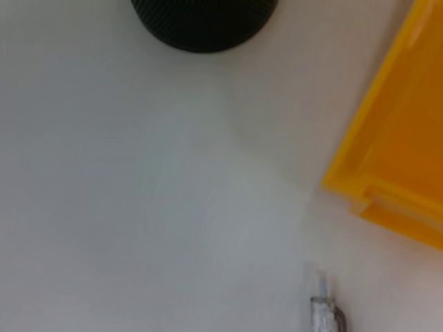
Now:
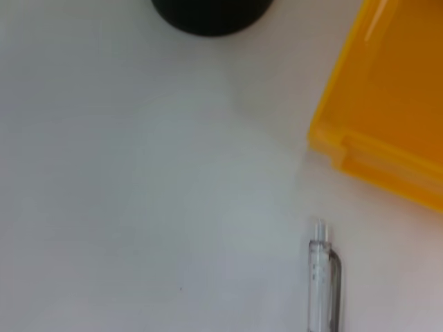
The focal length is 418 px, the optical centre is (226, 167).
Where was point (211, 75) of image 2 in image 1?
[205, 97]
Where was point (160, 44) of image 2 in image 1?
[148, 61]
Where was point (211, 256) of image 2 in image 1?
[203, 308]
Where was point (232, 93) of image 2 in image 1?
[229, 118]
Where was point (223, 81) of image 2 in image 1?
[218, 104]
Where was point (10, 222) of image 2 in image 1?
out of view
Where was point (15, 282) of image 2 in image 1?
out of view
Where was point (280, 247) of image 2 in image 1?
[282, 298]
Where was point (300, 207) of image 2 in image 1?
[305, 252]
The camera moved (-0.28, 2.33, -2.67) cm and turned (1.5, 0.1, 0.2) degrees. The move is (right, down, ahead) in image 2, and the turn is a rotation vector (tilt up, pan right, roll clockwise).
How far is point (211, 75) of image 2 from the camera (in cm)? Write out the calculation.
Same point in image 1: (205, 97)
Lens distortion: small
With the camera's turn undone = (205, 97) rotated by (-1.5, -0.1, -0.2) degrees = (204, 108)
Shift in y = 108 - 75 = 33 px
Pixels from centre = 108 - 167 = -59 px
Depth = (focal length * move down - pixels from centre * move ahead) / shift = (418 * 2.33 - (-59) * (-2.67)) / 33 = (973.94 - 157.53) / 33 = 816.41 / 33 = 24.7 cm
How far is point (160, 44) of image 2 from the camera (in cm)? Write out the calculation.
Same point in image 1: (148, 61)
Lens distortion: small
With the camera's turn undone = (148, 61) rotated by (-1.5, -0.1, -0.2) degrees = (147, 73)
Shift in y = 73 - 44 = 29 px
Pixels from centre = 73 - 167 = -94 px
Depth = (focal length * move down - pixels from centre * move ahead) / shift = (418 * 2.33 - (-94) * (-2.67)) / 29 = (973.94 - 250.98) / 29 = 722.96 / 29 = 24.9 cm
